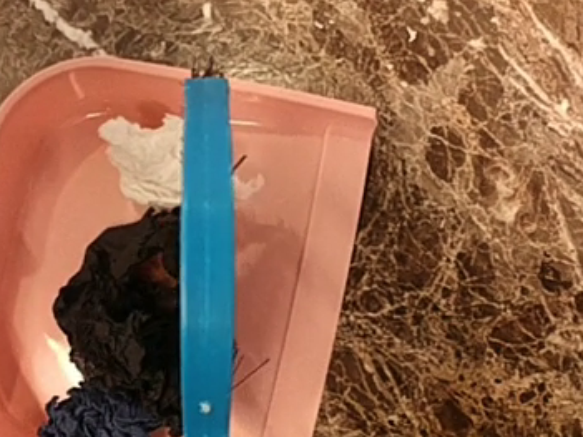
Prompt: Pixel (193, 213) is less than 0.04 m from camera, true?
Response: no

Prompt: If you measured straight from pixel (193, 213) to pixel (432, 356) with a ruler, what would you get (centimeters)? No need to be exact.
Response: 12 cm or so.

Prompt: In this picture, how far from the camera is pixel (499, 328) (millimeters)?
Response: That's 179 mm.

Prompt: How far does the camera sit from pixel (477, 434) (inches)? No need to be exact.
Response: Approximately 7 in.

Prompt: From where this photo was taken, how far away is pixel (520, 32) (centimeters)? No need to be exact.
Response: That's 20 cm.

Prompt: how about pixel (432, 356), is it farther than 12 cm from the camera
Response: yes

